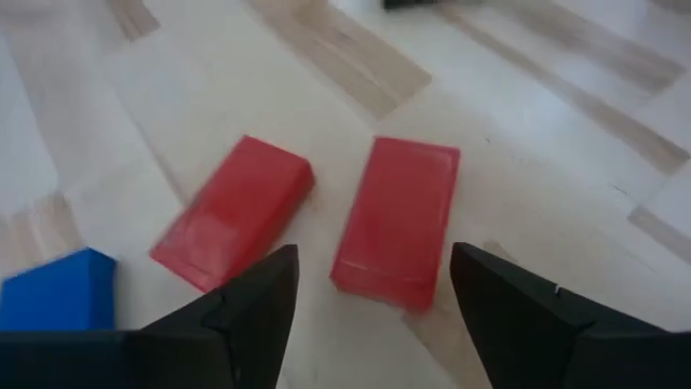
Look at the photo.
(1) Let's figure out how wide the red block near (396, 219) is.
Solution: 1.3 inches
